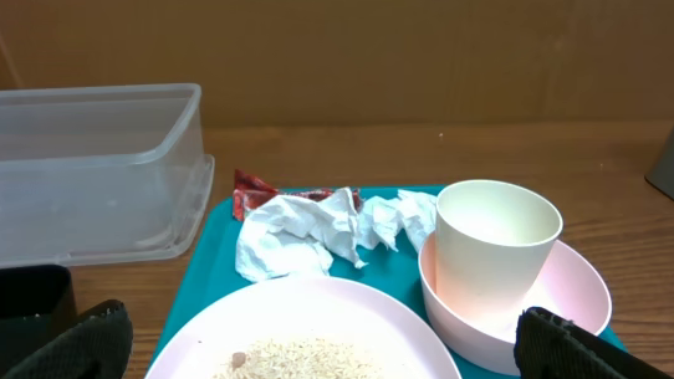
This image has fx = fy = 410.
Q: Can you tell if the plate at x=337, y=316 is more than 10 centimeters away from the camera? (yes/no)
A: yes
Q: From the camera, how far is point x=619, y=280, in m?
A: 0.337 meters
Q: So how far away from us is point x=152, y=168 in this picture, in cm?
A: 30.9 centimeters
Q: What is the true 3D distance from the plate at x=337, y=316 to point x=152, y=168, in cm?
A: 18.0 centimeters
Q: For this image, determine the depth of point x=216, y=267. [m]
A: 0.344 meters
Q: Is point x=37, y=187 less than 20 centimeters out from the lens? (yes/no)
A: no
